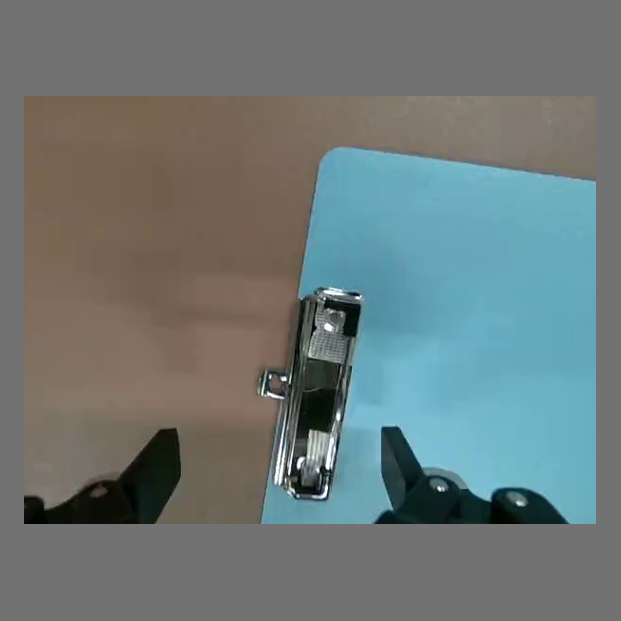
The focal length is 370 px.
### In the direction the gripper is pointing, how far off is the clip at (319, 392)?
10 mm.

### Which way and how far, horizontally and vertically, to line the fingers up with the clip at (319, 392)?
Right 15 mm; up 14 mm.

